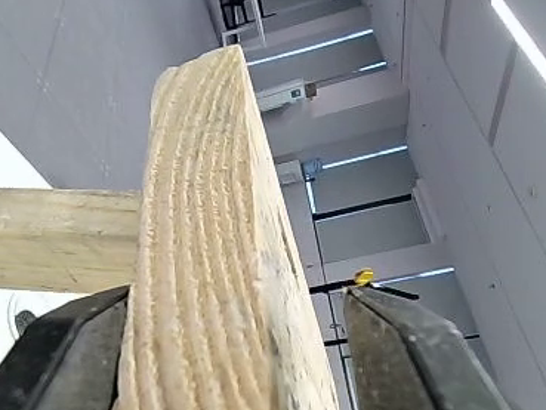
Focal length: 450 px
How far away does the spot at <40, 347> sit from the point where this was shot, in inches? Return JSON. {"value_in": 2.6}
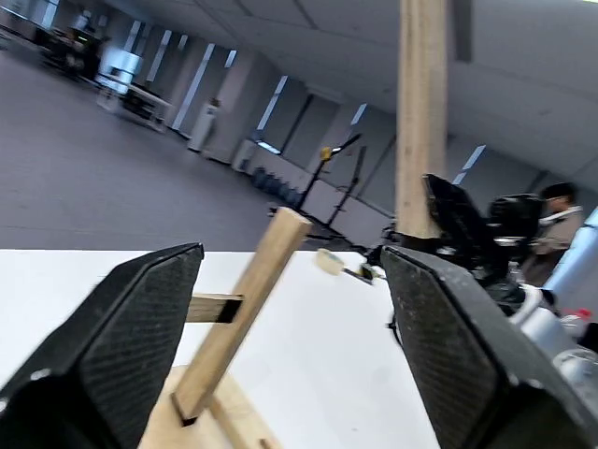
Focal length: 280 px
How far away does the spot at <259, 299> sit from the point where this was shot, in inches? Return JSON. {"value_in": 9.4}
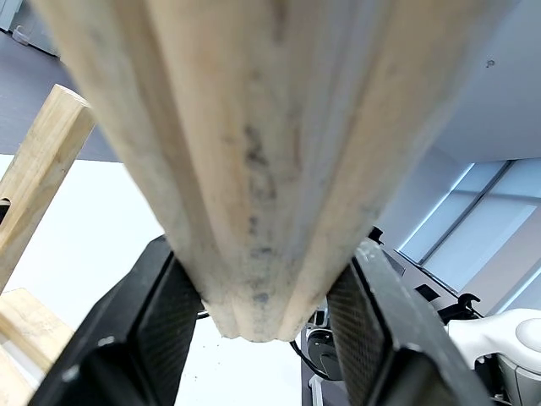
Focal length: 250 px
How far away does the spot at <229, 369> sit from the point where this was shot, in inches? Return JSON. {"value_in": 15.2}
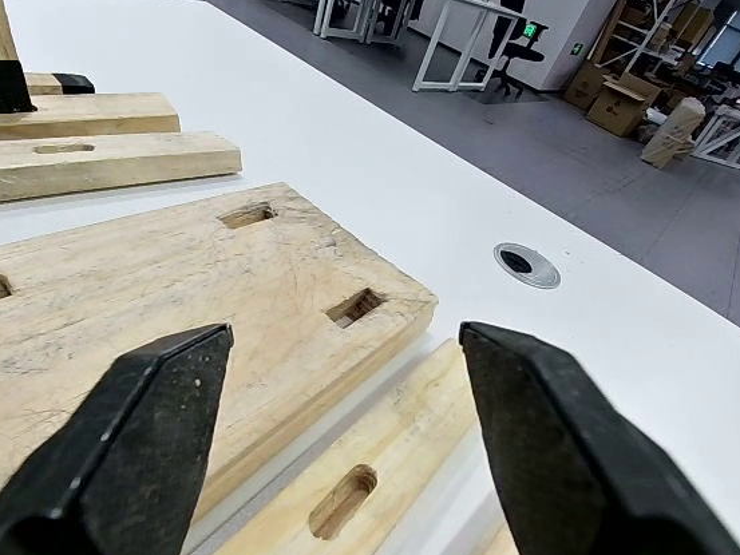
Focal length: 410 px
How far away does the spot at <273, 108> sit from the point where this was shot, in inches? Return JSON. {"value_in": 17.5}
